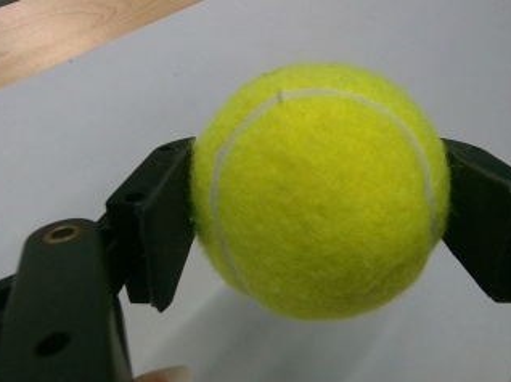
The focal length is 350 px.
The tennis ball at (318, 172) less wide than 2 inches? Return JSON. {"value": false}
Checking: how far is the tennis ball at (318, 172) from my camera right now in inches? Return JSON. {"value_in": 3.1}
